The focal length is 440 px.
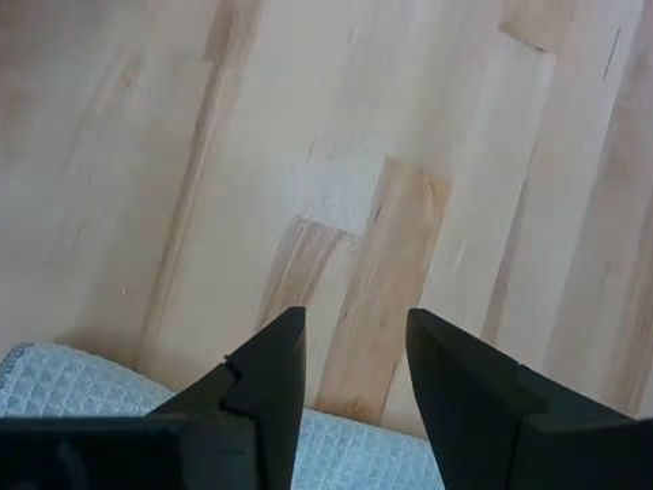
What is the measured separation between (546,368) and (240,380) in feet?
0.88

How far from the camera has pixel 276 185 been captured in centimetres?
24.6

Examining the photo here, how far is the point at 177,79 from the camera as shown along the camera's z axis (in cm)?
23.5

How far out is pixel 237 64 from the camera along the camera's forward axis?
0.789 feet

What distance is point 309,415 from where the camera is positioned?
0.794 ft

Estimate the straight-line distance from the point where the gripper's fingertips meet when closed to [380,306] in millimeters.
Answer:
152

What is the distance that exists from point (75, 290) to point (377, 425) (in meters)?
0.18

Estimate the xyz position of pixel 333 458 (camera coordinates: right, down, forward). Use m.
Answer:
(0.004, 0.118, 0.243)

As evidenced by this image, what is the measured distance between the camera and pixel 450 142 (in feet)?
0.87

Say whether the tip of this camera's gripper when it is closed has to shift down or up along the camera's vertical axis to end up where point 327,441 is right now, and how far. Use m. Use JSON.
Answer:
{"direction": "down", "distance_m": 0.089}

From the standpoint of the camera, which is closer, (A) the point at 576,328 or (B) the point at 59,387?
(B) the point at 59,387

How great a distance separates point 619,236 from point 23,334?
0.36 m

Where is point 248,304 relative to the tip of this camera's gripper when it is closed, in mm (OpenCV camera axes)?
(-51, 13, 134)

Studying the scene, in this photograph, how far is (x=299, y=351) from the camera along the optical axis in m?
0.09

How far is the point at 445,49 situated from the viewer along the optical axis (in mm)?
264

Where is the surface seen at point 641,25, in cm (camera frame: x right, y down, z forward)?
(20.5, -14.3, 28.9)

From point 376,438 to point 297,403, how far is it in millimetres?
182

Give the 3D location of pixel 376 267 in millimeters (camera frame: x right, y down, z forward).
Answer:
(29, 13, 257)

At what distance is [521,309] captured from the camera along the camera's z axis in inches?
10.87

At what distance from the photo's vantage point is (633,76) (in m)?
0.29

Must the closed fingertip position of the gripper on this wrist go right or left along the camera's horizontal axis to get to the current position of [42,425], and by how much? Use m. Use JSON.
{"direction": "left", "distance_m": 0.031}

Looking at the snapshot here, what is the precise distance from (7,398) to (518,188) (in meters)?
0.30

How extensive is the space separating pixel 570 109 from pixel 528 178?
5.3 cm
